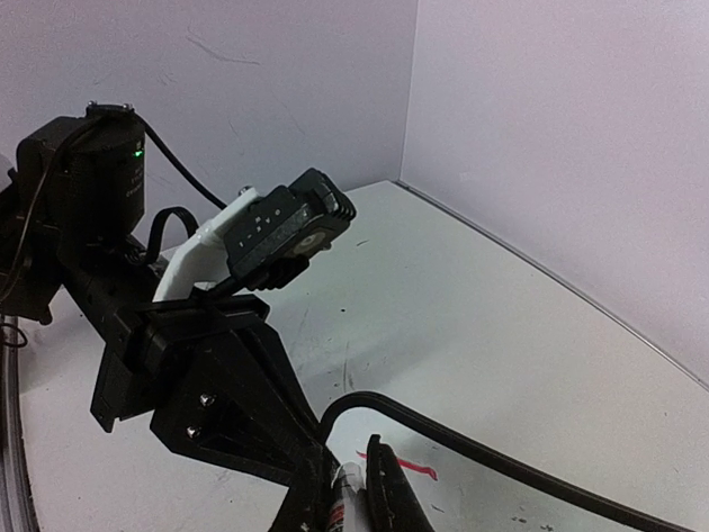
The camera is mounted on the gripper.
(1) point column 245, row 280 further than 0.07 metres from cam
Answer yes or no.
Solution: yes
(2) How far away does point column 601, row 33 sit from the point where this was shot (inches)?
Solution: It's roughly 15 inches from the lens.
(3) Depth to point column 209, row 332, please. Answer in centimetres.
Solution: The camera is 15 centimetres from point column 209, row 332.
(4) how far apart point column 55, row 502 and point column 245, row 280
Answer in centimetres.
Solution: Estimated: 32 centimetres.
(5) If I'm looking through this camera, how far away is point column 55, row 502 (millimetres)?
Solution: 233 millimetres, roughly.
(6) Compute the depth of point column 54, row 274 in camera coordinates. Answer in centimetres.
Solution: Somewhere near 18 centimetres.
